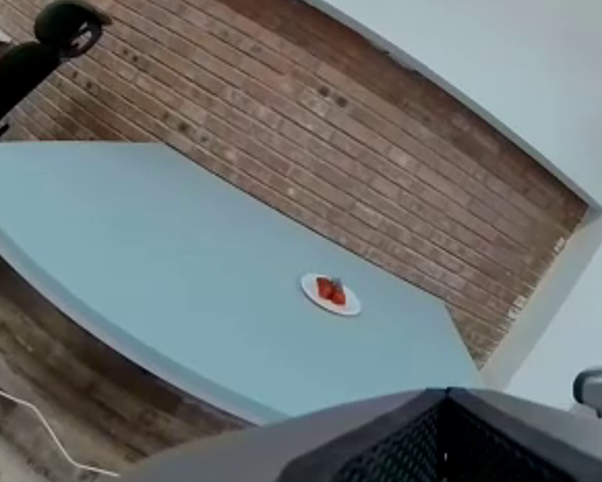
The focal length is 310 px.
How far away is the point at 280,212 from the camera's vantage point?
3.881 ft

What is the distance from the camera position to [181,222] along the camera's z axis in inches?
30.05

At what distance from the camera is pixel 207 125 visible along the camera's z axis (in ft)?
3.839

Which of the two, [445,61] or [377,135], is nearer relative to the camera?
[445,61]

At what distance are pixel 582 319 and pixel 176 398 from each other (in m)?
1.592

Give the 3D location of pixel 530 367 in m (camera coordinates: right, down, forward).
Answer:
(0.834, 0.515, 0.922)

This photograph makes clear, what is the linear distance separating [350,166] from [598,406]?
103.7cm

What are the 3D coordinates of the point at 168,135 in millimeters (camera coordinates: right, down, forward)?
(-507, -377, 1209)

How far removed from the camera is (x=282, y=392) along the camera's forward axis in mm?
438

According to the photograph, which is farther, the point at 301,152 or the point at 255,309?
the point at 301,152

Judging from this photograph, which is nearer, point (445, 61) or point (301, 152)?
point (445, 61)

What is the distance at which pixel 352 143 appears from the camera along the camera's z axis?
1078 millimetres

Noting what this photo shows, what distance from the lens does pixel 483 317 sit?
1121 mm

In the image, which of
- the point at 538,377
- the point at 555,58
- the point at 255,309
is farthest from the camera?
the point at 538,377

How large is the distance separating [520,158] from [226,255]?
1.042 metres

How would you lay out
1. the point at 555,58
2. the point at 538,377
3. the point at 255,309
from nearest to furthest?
the point at 255,309, the point at 555,58, the point at 538,377

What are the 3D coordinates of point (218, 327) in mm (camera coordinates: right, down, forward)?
(-132, 131, 509)

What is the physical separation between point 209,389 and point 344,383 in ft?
0.688

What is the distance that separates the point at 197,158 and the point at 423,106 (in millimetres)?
831

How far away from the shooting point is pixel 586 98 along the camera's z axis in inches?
28.19

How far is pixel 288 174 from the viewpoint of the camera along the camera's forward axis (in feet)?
3.768

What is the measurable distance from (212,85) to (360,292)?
35.20 inches

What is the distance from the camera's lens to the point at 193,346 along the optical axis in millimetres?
452
